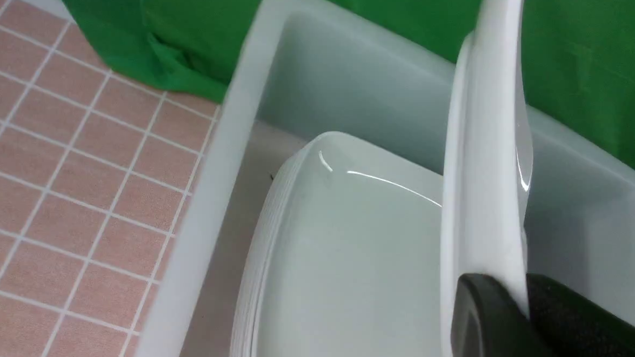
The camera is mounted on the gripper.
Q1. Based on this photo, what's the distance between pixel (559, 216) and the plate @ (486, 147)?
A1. I get 41.6 cm.

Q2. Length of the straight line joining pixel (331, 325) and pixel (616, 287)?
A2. Roughly 25.6 cm in a straight line.

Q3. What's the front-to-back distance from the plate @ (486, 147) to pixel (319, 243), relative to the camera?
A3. 23.7 cm behind.

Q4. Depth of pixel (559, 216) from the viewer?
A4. Estimated at 47.7 cm.

